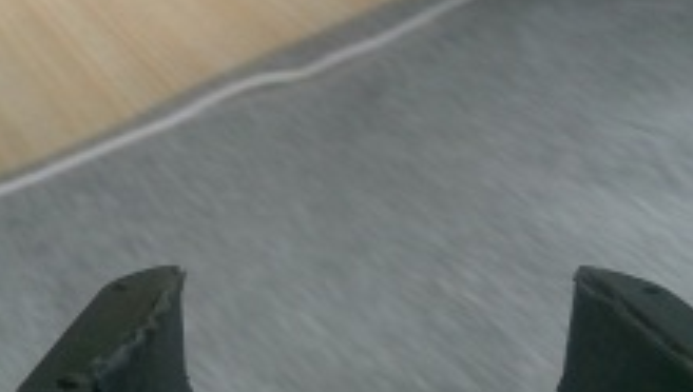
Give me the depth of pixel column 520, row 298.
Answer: 0.150 m
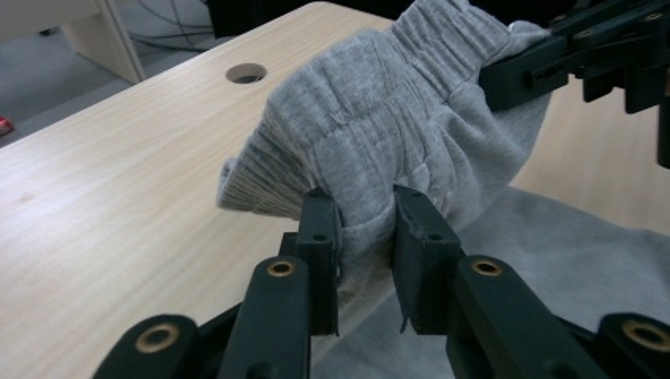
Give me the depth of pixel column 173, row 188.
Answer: 0.293 m
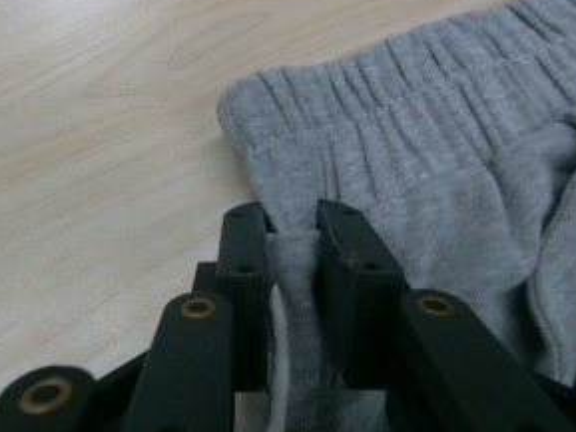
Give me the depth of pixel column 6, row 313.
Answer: 0.109 m
